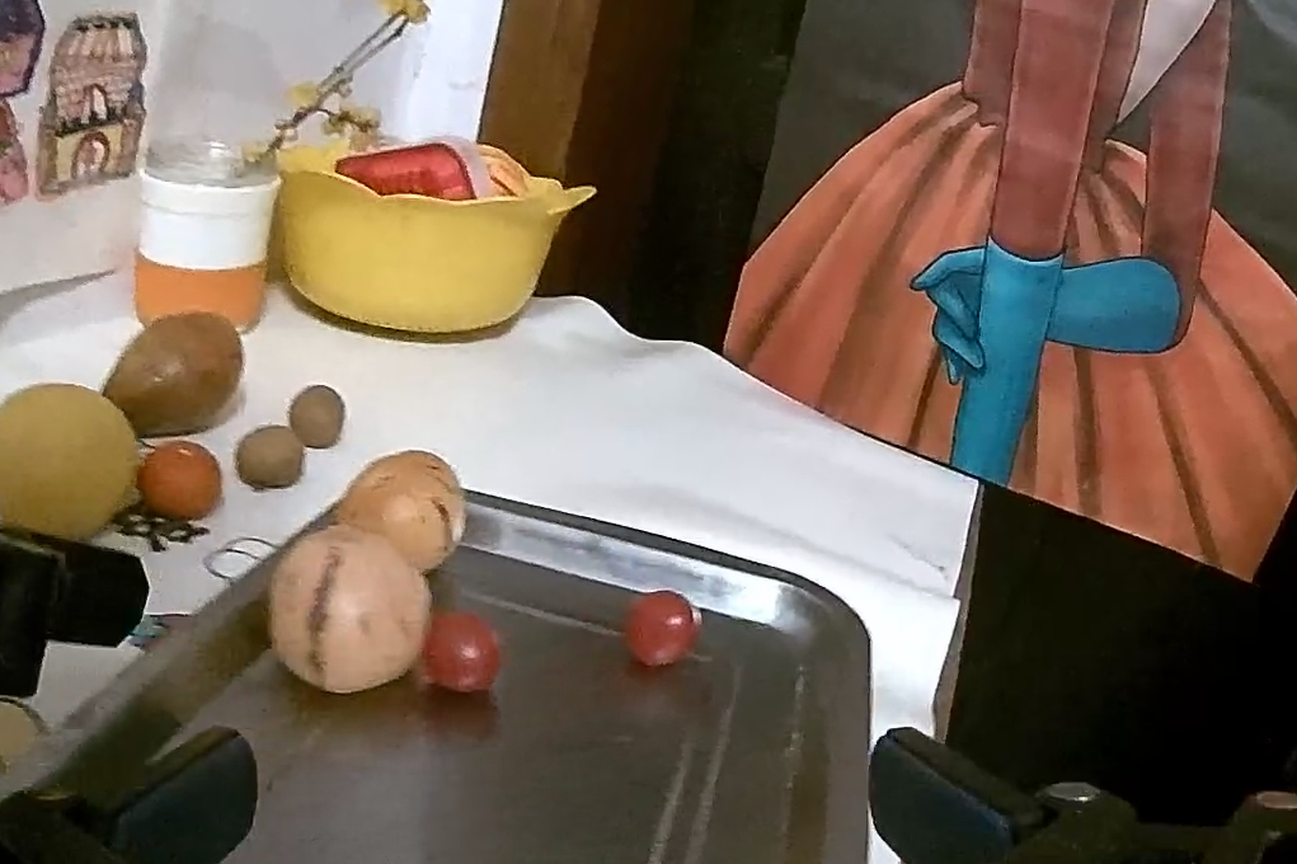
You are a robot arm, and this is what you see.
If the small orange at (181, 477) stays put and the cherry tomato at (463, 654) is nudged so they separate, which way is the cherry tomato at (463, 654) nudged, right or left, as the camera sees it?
right
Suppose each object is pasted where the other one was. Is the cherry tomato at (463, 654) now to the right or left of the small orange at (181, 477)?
left
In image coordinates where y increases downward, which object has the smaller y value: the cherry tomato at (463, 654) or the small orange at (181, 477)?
the small orange
